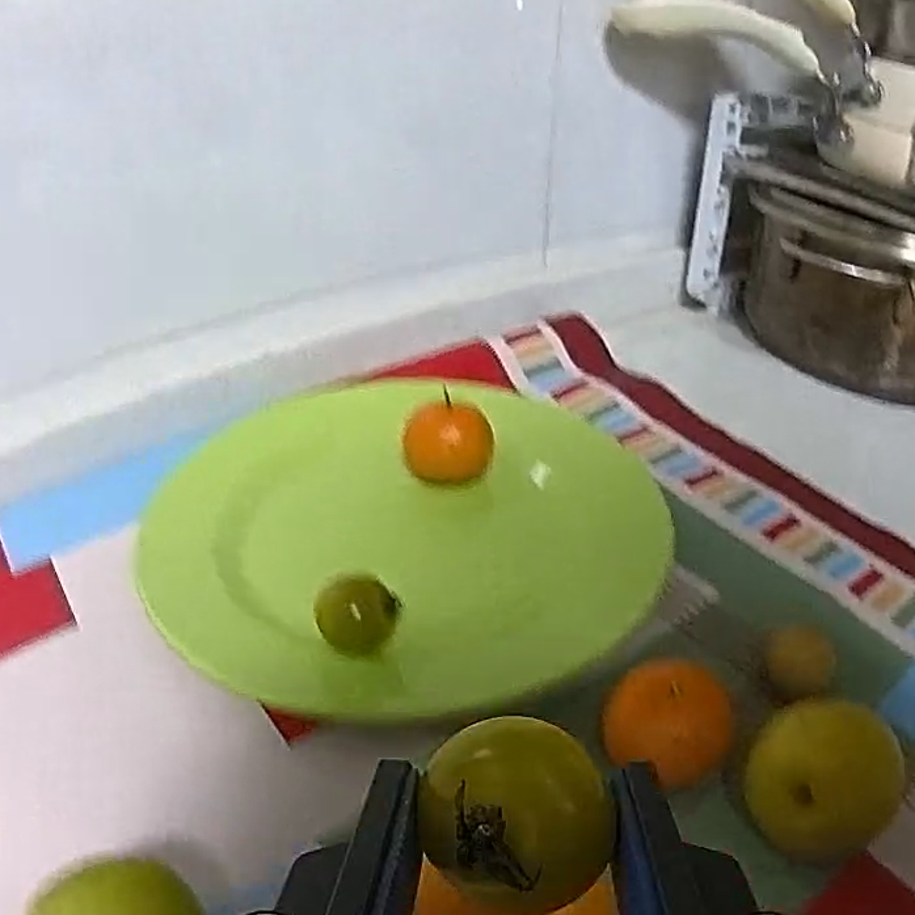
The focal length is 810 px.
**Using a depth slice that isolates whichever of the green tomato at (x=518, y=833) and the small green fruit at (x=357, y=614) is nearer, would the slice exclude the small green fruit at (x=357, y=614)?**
yes

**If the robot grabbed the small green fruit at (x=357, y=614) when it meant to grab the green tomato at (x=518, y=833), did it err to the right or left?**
left

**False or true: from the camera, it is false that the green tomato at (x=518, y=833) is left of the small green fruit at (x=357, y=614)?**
true

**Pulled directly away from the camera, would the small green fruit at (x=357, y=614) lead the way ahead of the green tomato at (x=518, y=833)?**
yes

